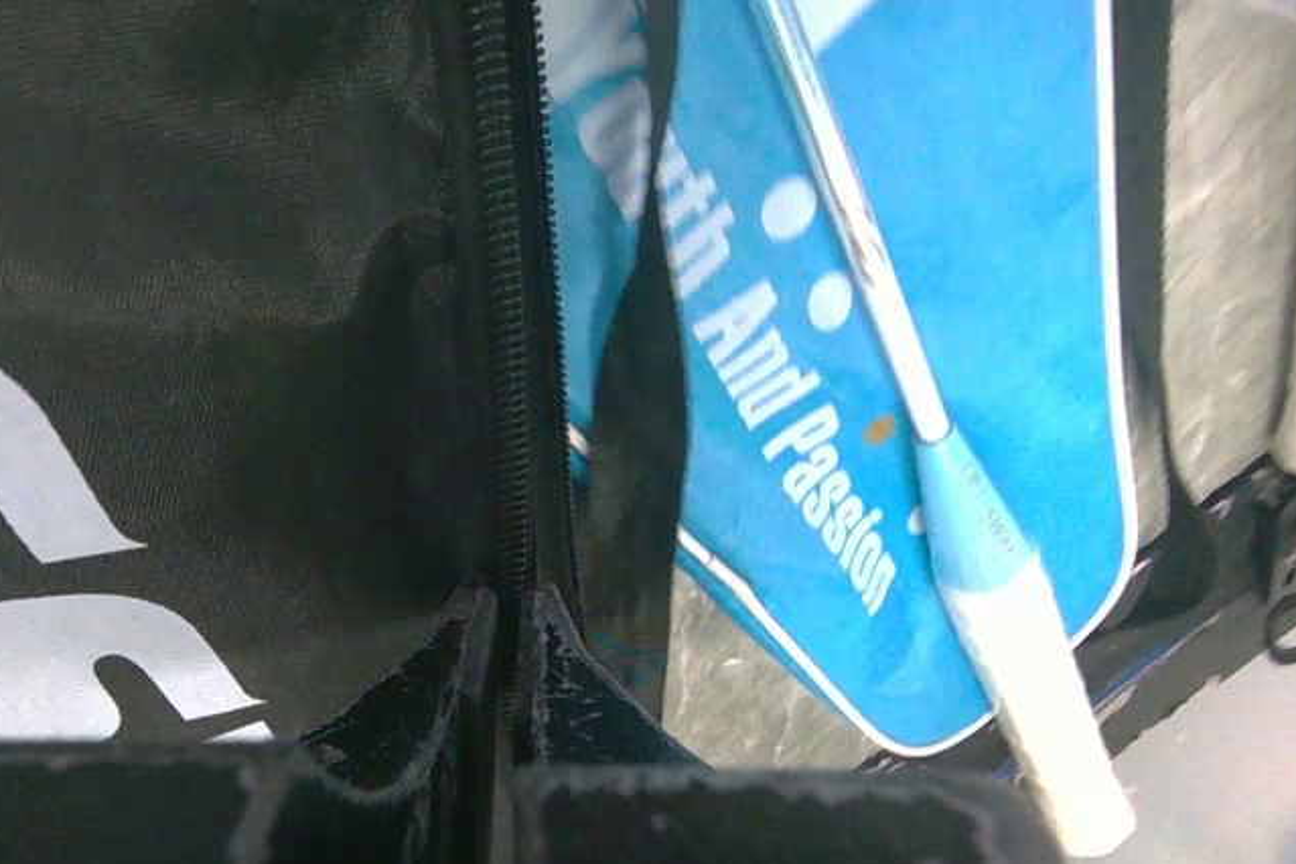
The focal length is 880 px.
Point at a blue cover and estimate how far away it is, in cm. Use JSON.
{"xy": [968, 92], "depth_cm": 16.9}
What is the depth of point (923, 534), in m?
0.230
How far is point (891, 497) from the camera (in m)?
0.219
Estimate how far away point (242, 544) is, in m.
0.163
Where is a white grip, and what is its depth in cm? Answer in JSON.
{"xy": [1011, 627], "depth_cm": 22.5}
